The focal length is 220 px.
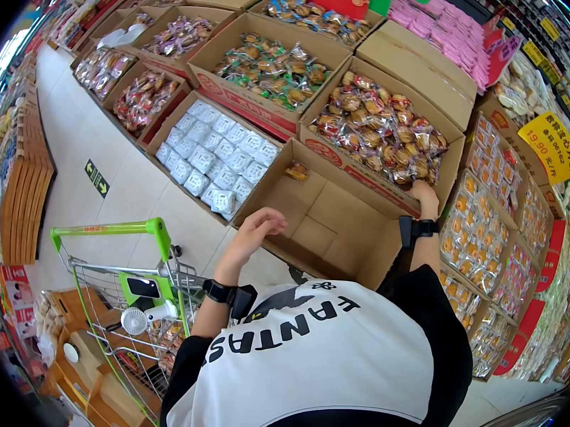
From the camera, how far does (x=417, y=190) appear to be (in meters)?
0.415

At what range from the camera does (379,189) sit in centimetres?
49.5

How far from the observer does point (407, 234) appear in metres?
0.419

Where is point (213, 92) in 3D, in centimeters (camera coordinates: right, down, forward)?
(-22.9, -37.6, 58.7)

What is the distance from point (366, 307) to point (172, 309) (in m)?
0.616

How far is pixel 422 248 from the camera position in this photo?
37.7cm

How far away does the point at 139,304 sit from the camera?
57.8 cm

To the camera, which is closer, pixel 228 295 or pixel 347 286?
pixel 347 286

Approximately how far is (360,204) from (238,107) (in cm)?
48.3

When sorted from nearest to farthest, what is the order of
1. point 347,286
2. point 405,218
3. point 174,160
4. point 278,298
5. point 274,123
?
point 347,286, point 278,298, point 405,218, point 274,123, point 174,160

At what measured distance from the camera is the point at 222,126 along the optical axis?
62.6 cm

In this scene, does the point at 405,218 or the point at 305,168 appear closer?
the point at 405,218

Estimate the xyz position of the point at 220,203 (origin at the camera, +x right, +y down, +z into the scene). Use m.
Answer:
(-0.177, -0.027, 0.580)

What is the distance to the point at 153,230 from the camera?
382mm

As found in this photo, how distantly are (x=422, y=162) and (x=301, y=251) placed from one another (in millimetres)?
439

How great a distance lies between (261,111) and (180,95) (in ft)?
1.039

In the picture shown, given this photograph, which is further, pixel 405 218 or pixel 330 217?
pixel 330 217

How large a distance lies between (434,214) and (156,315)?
810 millimetres

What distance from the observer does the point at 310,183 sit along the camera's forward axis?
0.668m

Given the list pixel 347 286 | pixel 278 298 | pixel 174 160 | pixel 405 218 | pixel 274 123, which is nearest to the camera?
pixel 347 286

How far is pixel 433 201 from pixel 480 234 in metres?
0.369

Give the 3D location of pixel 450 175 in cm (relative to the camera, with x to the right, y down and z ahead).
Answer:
(42.8, -9.5, 44.4)

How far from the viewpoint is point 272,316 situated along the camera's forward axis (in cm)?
28.4
